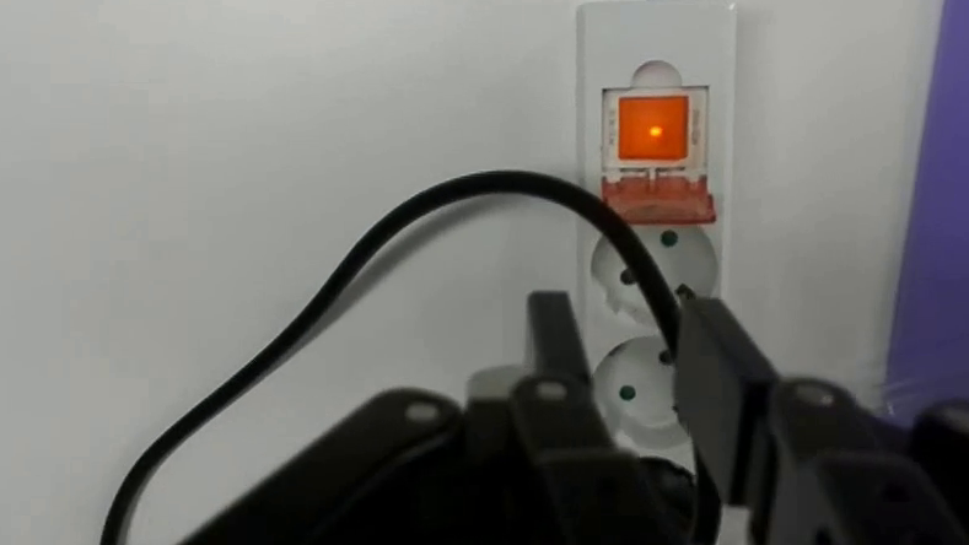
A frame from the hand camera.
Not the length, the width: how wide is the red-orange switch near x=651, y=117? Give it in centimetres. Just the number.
2.1
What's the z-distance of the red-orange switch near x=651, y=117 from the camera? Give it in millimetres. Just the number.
282
